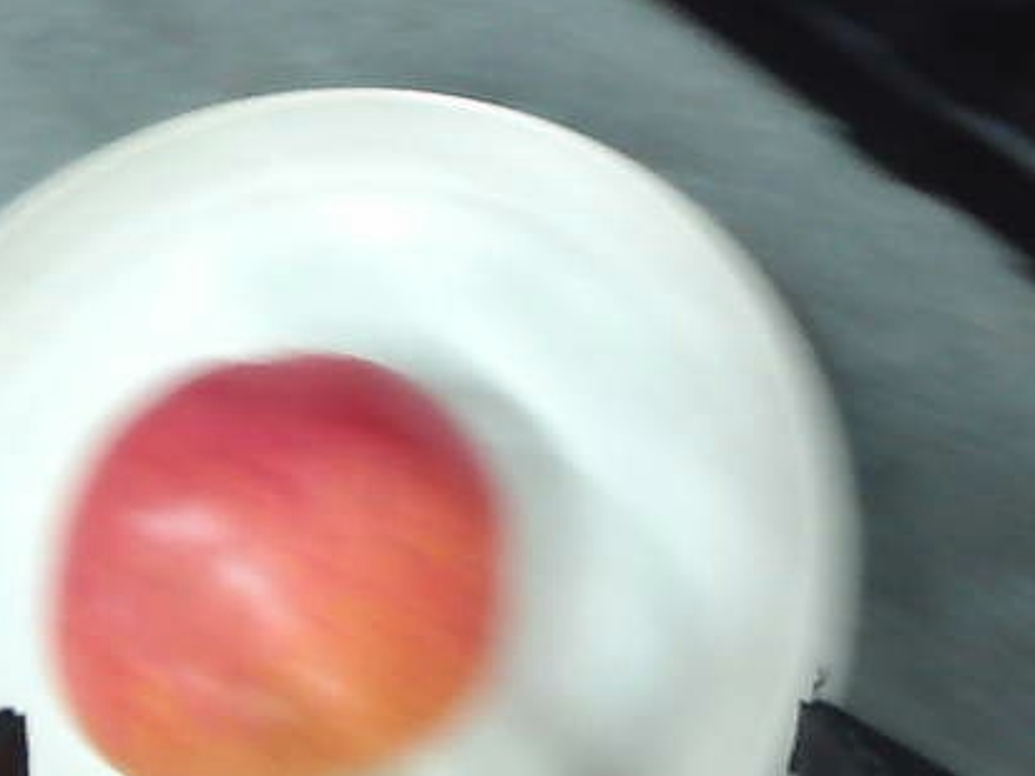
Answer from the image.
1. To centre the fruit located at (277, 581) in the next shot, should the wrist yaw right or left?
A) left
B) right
A
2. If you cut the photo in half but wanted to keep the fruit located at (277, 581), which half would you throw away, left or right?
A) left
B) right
B
